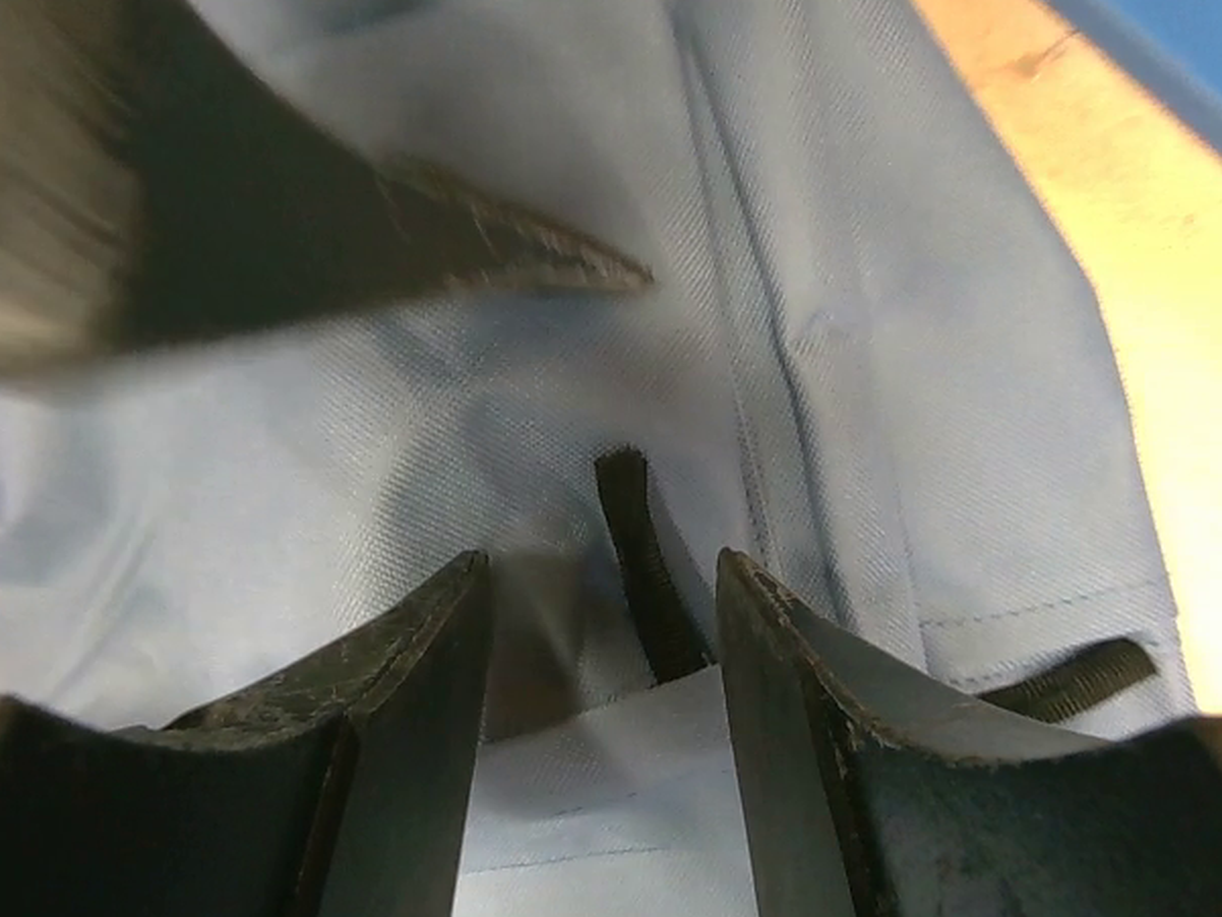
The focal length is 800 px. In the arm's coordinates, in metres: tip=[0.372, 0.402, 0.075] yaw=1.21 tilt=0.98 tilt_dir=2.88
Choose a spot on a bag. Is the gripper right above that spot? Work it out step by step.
Bag: at (452, 419)
Spot straight below the gripper: (605, 565)
Offset right in the picture ≈ -0.025 m
Offset up in the picture ≈ 0.026 m
Picture right, in the arm's axes = (cos(yaw), sin(yaw)) = (cos(1.21), sin(1.21)) = (0.353, 0.936)
Picture up, in the arm's axes = (-sin(yaw), cos(yaw)) = (-0.936, 0.353)
Move = offset right × picture right + offset up × picture up = -0.025 × (0.353, 0.936) + 0.026 × (-0.936, 0.353) = (-0.033, -0.014) m
Target = tip + move = (0.372, 0.402) + (-0.033, -0.014) = (0.339, 0.388) m
Distance to move = √((-0.033)² + (-0.014)²) = 0.036 m
Lined up (within 0.02 m)? 0.036 ≥ 0.02, so no
